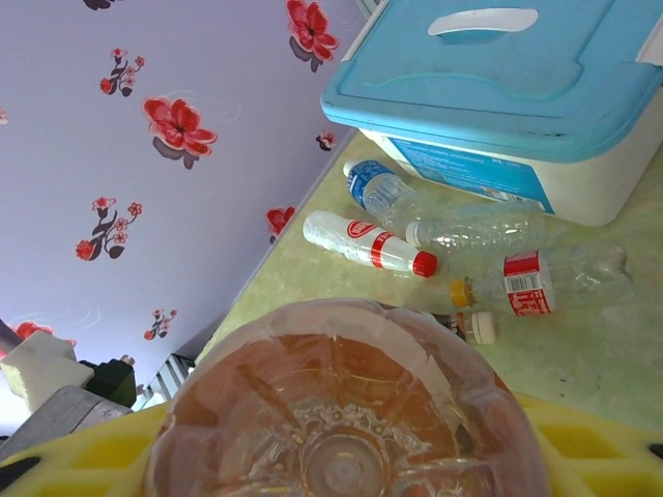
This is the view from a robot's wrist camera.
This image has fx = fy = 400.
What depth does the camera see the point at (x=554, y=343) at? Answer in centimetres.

about 38.7 cm

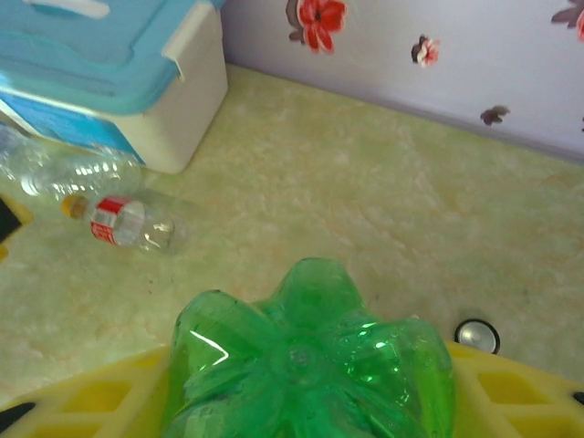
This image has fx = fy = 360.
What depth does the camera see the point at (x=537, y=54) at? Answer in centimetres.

about 43.0 cm

